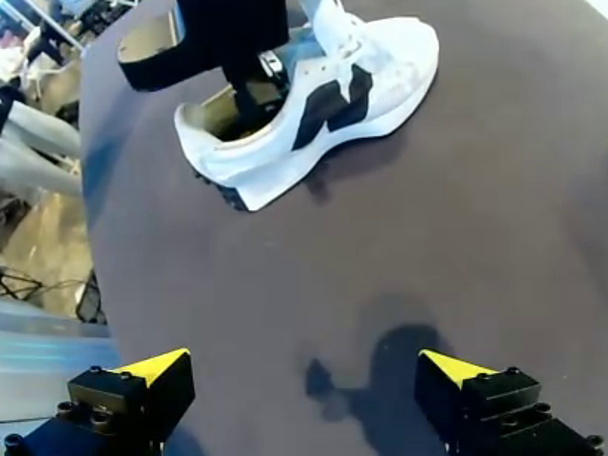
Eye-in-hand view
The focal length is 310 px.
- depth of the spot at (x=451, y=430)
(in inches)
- Somewhere near 2.9 in.
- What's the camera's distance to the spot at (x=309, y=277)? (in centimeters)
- Roughly 28.3 cm from the viewpoint.
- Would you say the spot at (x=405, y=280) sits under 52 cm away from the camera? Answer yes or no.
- Yes.
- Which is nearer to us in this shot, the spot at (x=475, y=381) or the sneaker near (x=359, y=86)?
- The spot at (x=475, y=381) is closer to the camera.
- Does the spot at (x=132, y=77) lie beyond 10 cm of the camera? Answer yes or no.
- Yes.
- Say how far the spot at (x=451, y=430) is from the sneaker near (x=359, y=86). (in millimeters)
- approx 265 mm
